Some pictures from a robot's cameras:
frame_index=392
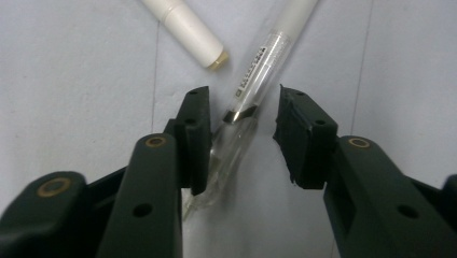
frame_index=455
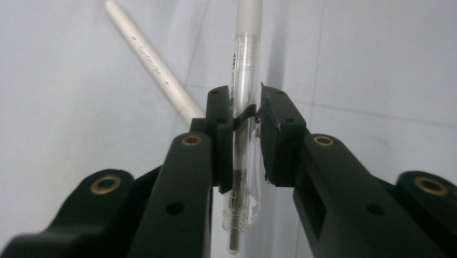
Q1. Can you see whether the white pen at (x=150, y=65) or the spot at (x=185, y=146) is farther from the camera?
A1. The white pen at (x=150, y=65).

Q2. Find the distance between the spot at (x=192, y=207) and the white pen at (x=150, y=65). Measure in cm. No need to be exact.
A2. Approximately 15 cm.

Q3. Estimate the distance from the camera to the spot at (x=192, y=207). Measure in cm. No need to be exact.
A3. Approximately 5 cm.

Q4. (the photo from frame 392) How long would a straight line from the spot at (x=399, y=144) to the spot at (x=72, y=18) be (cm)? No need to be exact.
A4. Approximately 16 cm.

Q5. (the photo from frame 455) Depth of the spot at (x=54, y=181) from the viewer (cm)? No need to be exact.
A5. Approximately 16 cm.

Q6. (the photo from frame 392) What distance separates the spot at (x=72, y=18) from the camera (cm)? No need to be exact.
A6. Approximately 11 cm.

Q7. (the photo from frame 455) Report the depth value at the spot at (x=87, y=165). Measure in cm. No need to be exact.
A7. Approximately 16 cm.

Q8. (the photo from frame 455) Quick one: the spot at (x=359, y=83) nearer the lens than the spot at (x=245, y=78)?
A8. Nope.

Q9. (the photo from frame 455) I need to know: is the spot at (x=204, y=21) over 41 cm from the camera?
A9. Nope.

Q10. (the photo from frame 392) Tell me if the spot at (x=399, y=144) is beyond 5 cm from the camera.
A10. Yep.

